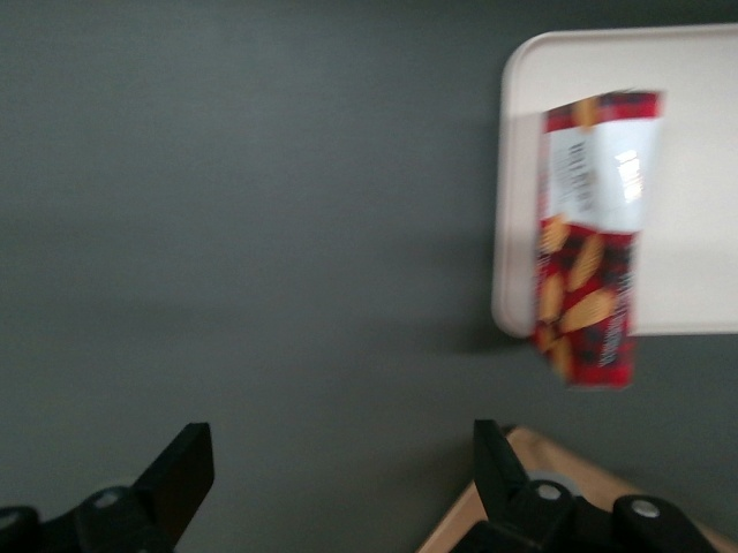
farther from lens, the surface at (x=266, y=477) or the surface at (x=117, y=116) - the surface at (x=266, y=477)
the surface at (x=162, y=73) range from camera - 15.0 inches
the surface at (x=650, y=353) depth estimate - 17.5 inches
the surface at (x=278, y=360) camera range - 18.0 inches
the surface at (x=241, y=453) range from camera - 19.4 inches
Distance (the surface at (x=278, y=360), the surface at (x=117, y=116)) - 10.6 inches
